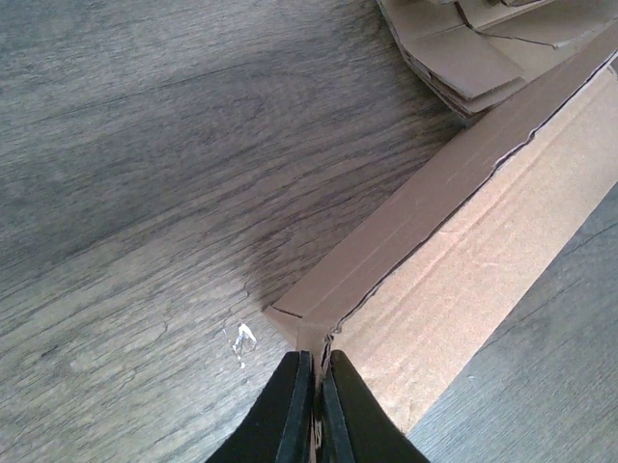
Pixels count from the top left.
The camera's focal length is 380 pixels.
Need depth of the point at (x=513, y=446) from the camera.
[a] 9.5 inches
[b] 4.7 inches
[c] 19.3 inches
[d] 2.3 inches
a
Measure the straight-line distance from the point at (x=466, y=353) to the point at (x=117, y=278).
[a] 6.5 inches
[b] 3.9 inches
a
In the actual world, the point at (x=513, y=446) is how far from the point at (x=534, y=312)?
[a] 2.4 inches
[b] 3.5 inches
b
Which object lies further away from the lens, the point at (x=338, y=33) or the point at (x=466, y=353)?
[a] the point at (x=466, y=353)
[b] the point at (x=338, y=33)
b
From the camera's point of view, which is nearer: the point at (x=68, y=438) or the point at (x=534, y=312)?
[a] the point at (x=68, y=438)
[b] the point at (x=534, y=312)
a
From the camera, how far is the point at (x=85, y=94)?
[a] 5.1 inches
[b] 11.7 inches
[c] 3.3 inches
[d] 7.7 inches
d
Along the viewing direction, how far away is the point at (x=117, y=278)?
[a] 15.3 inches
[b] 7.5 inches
b
